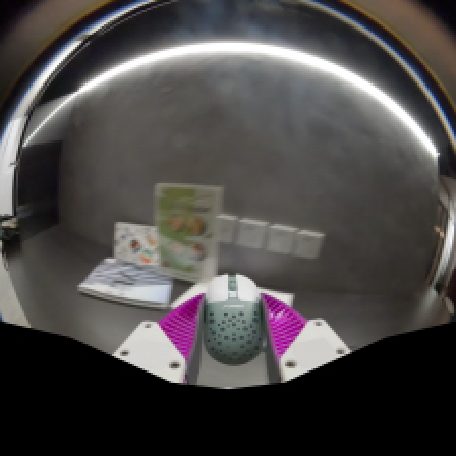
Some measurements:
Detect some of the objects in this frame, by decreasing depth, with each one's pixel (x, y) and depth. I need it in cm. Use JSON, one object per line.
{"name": "magazine", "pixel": [133, 243], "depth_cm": 62.2}
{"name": "white wall socket", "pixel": [226, 224], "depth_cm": 59.5}
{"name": "white wall socket", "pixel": [251, 233], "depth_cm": 59.1}
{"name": "white wall socket", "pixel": [281, 237], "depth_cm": 58.0}
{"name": "white wall socket", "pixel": [308, 245], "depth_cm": 57.2}
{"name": "magazine", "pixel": [184, 214], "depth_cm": 53.2}
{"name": "magazine", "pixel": [112, 279], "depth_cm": 47.2}

